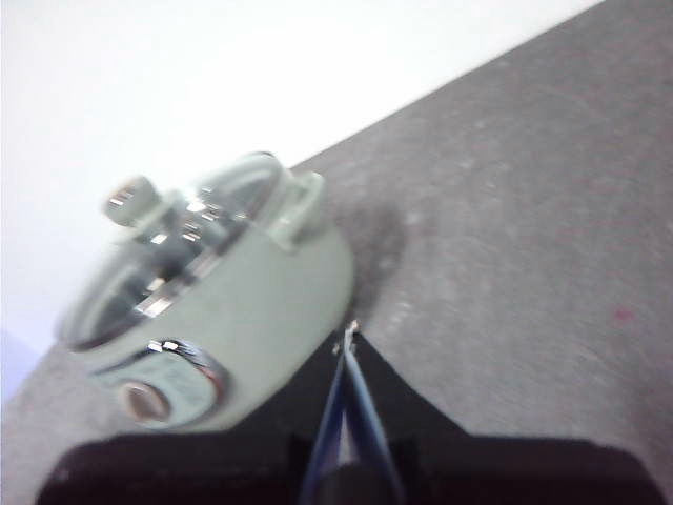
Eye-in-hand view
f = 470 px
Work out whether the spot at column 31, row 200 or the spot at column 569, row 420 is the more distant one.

spot at column 31, row 200

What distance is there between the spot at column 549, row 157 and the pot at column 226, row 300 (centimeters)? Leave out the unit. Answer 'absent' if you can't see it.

31.4

